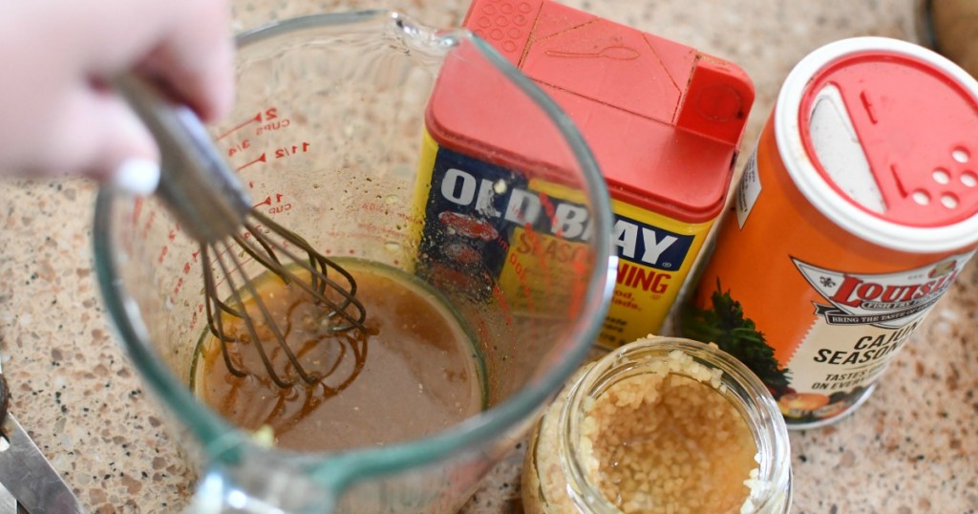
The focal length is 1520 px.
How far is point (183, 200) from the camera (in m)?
0.385
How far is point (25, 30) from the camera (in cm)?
35.0
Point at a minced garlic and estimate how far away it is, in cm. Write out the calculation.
Pixel: (669, 441)
Edges: (584, 417), (755, 465)
Size in pixels = √((755 - 584)² + (465 - 417)²) = 178 px
True size ≈ 5.9 cm
Distance from the camera = focal length · true size / size in pixels = 1520 · 5.9 / 178 = 50.4 cm
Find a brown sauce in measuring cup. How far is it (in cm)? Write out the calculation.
Pixel: (374, 392)
Edges: (191, 386), (477, 356)
Size in pixels = √((477 - 191)² + (386 - 356)²) = 288 px
True size ≈ 9.4 cm
Distance from the camera = focal length · true size / size in pixels = 1520 · 9.4 / 288 = 49.6 cm
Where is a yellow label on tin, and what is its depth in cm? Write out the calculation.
Pixel: (544, 245)
Edges: (415, 201), (680, 286)
Size in pixels = √((680 - 415)² + (286 - 201)²) = 278 px
True size ≈ 8.9 cm
Distance from the camera = focal length · true size / size in pixels = 1520 · 8.9 / 278 = 48.7 cm
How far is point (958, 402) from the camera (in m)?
0.556
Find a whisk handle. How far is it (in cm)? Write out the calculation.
Pixel: (188, 164)
Edges: (131, 74), (231, 233)
Size in pixels = √((231 - 131)² + (233 - 74)²) = 188 px
True size ≈ 4.7 cm
Distance from the camera = focal length · true size / size in pixels = 1520 · 4.7 / 188 = 38.0 cm
